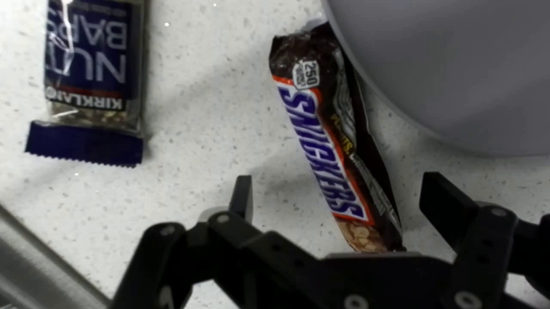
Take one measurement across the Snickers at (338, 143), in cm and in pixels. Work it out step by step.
Real size ≈ 3.5 cm
Edge pixels: (306, 156), (368, 132)
Size in pixels = sqrt((368 - 306)^2 + (156 - 132)^2) = 66 px
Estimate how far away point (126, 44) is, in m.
0.129
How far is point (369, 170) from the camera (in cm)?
15.6
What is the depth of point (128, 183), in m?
0.168
